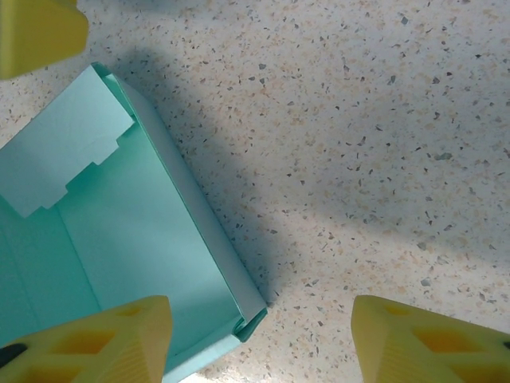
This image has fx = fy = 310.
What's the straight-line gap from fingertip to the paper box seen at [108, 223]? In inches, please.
5.9 inches

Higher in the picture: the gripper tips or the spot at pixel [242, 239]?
the spot at pixel [242, 239]

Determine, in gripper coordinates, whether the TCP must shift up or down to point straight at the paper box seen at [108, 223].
down

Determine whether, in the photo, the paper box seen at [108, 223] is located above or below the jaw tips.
above

